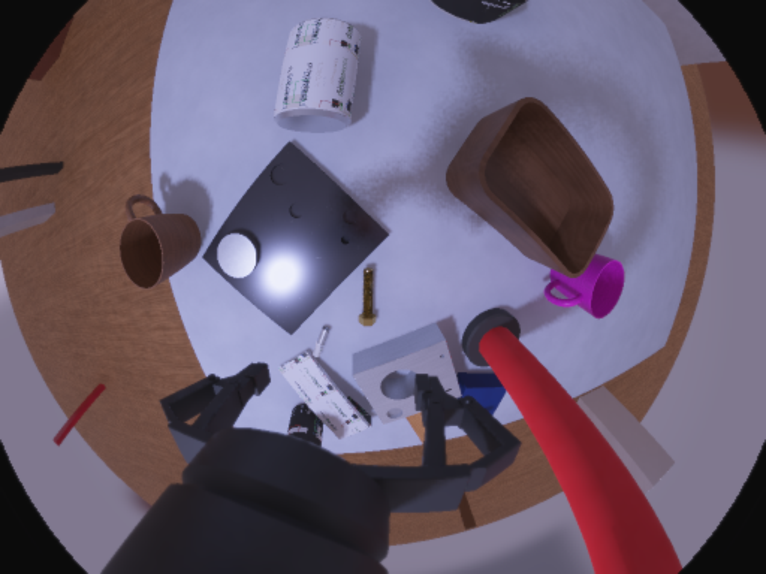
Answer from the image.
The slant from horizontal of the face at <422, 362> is 0 degrees.
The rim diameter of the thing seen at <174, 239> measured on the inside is 7.3 centimetres.
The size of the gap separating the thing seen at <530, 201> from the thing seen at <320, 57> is 11.5 centimetres.
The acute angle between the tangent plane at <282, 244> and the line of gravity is 90 degrees.
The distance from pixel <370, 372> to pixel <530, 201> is 29.7 centimetres.
